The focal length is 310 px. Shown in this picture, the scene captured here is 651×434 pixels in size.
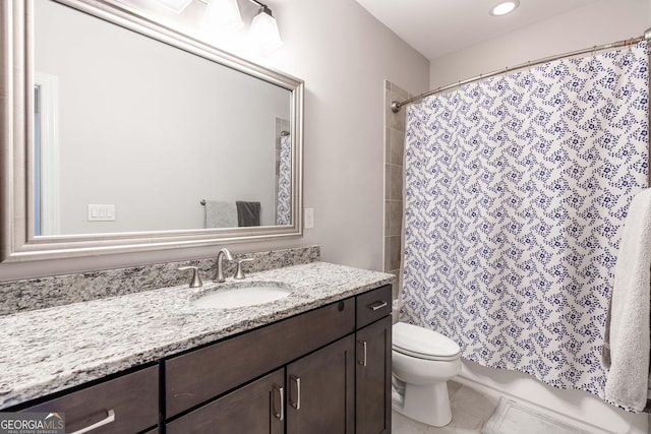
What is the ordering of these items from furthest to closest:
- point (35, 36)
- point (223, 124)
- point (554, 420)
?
1. point (554, 420)
2. point (223, 124)
3. point (35, 36)

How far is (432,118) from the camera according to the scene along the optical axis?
206 cm

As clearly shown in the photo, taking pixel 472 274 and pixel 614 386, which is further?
pixel 472 274

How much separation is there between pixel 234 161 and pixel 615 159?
1.79 metres

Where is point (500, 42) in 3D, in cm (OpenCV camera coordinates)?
(129, -129, 225)

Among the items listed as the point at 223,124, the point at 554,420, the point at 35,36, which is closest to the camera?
the point at 35,36

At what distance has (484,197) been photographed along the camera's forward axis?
183 cm

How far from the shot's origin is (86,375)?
0.57 m

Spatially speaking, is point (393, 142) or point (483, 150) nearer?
point (483, 150)

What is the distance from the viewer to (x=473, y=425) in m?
1.70

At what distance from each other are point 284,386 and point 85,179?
921mm

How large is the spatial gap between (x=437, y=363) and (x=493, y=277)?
0.61 metres

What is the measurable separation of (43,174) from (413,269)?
6.55 feet

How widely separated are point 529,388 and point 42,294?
238 cm

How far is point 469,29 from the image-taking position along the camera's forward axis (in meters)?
2.17

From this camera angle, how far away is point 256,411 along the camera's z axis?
860mm

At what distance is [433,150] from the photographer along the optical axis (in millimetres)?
2059

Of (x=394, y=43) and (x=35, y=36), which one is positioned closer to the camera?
(x=35, y=36)

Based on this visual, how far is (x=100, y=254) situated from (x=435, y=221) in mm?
1814

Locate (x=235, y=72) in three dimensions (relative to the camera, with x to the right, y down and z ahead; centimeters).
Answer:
(-41, -65, 138)

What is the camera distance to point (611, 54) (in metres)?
1.45

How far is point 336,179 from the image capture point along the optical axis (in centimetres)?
183

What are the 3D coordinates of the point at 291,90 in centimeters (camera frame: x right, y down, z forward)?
(-18, -65, 158)
